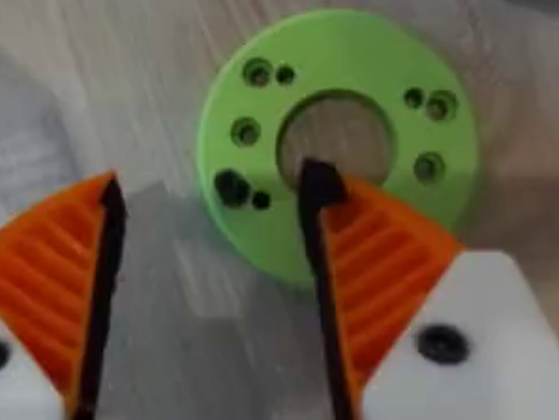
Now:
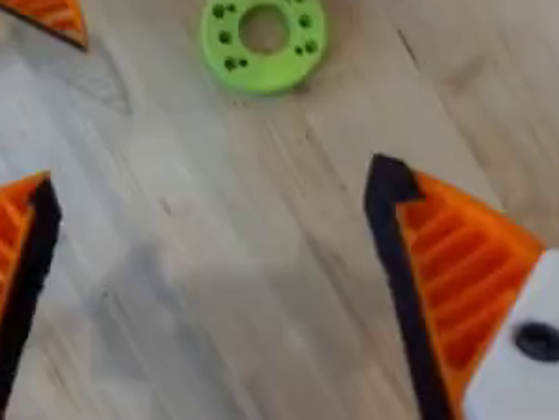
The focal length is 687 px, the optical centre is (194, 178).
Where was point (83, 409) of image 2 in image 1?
out of view
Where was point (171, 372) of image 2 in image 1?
out of view
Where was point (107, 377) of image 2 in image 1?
out of view
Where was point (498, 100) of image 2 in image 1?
out of view
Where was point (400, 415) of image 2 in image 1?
out of view
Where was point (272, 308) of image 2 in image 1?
out of view
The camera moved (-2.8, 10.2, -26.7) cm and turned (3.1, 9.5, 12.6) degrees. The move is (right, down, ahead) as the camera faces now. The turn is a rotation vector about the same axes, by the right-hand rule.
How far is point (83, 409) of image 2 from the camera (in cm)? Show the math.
Same point in image 1: out of view, so can't triangulate
Depth ~ 48.0 cm
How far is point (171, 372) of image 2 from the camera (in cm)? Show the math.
Same point in image 1: out of view, so can't triangulate
Depth ~ 48.4 cm
